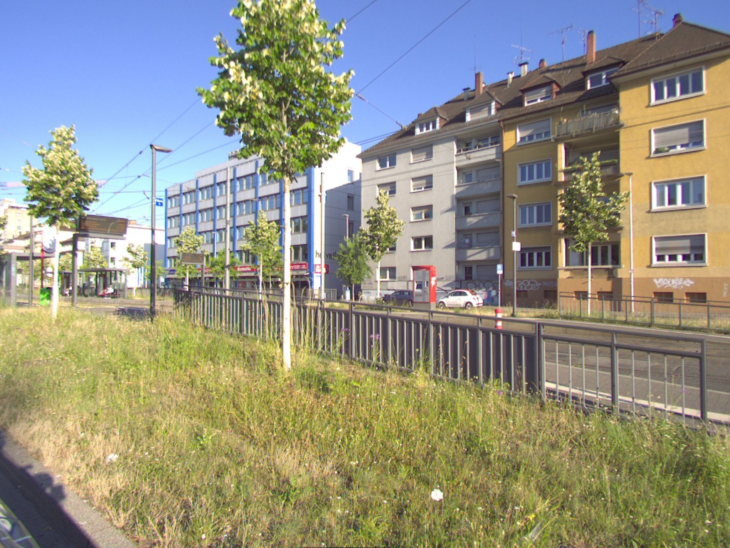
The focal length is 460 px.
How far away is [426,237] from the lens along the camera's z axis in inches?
1682

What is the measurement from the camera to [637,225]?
29.7 meters

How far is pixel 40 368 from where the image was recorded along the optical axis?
6.67 metres

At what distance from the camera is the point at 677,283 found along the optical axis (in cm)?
2823

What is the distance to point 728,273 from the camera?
26.8 metres

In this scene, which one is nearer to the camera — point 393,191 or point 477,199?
point 477,199

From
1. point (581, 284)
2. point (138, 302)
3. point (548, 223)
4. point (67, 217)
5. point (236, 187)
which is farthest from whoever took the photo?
point (236, 187)

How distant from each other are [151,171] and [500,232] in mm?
31148

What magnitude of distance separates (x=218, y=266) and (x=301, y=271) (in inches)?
435

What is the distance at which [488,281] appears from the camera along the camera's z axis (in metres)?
38.6

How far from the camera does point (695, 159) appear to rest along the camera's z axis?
2784 centimetres

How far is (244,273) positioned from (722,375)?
57547mm

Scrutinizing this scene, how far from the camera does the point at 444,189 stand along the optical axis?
1632 inches

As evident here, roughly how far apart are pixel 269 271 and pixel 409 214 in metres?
17.1

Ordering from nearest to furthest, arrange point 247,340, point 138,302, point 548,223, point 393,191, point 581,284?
1. point 247,340
2. point 581,284
3. point 548,223
4. point 138,302
5. point 393,191

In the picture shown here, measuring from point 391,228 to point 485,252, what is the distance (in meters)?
17.9

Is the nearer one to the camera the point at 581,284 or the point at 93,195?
the point at 93,195

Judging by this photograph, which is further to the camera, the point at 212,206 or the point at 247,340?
the point at 212,206

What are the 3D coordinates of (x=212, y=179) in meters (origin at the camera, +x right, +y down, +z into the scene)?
(-22.67, -13.59, 66.71)

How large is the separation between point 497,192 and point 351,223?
23435 mm

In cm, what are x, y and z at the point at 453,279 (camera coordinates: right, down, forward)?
(781, 44, 4078)

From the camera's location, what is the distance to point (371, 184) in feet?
154

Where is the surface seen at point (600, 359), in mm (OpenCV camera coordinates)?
(4548, 1611, 8998)
